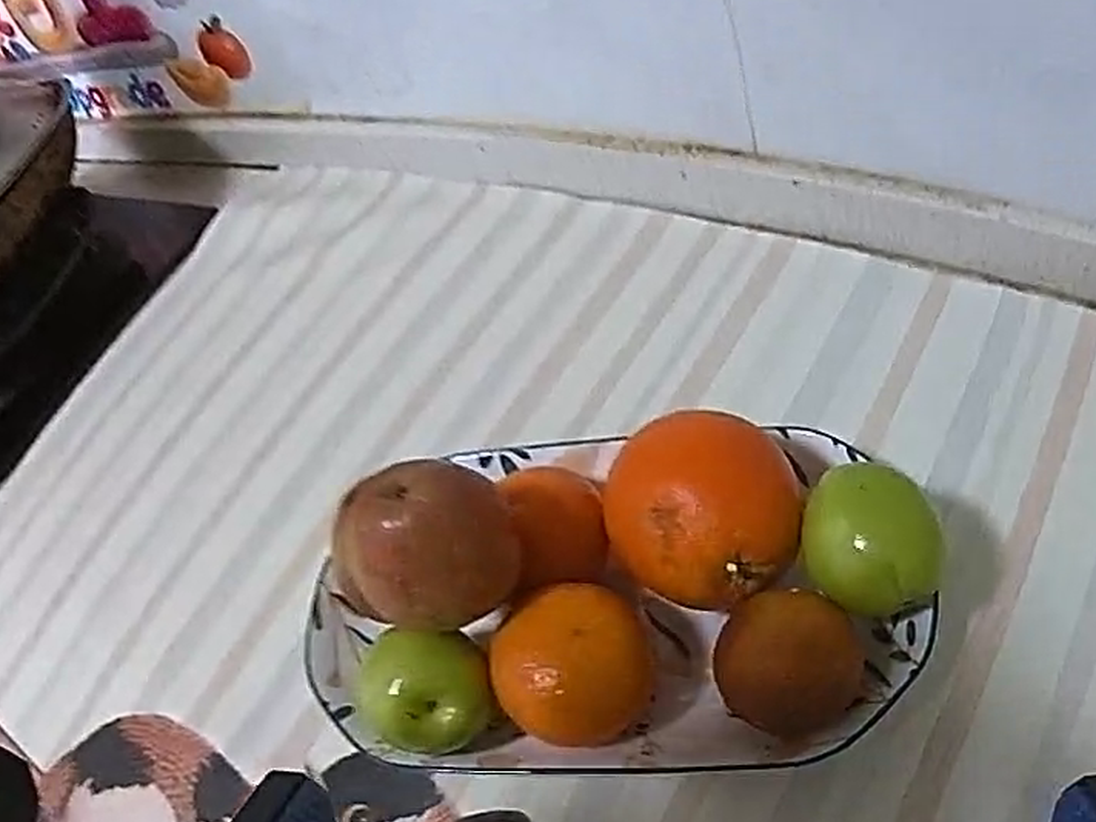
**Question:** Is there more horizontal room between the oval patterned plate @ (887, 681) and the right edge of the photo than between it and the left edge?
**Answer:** no

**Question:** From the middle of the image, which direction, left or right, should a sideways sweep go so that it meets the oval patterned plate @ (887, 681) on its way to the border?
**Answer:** right

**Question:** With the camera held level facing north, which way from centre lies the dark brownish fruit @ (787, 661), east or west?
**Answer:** east

